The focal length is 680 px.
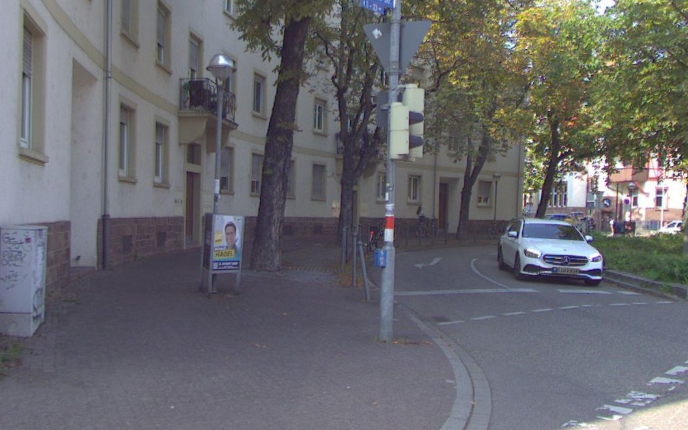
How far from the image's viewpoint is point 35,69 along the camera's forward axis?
8.59m

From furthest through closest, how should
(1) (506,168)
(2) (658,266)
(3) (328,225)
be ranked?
(1) (506,168) > (3) (328,225) > (2) (658,266)

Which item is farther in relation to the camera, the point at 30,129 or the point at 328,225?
the point at 328,225

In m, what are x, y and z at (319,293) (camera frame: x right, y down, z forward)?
(-0.43, 1.29, 11.51)

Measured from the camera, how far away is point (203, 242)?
10.7 m

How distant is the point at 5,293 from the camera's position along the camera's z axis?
630cm

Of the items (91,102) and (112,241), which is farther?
(112,241)

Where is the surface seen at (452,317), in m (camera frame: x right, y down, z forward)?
(1.64, 1.52, 10.72)

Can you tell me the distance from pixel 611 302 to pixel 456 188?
30873 mm

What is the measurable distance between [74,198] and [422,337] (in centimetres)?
715

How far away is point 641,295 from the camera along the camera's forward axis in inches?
557

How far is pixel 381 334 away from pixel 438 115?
2764cm

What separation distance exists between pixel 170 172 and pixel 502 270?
366 inches

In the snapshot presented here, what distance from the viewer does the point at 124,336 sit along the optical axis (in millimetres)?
6701

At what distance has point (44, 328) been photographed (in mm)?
6587

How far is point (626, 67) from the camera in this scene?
84.0 ft

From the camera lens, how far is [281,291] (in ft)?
37.1

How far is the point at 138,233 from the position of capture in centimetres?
1568

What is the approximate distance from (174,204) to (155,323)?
1185 centimetres

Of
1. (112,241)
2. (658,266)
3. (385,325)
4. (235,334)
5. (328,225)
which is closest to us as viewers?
(235,334)

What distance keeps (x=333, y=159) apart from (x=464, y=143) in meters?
6.82

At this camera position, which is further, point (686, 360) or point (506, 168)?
point (506, 168)

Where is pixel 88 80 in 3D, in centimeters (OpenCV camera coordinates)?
(-476, -242, 1219)
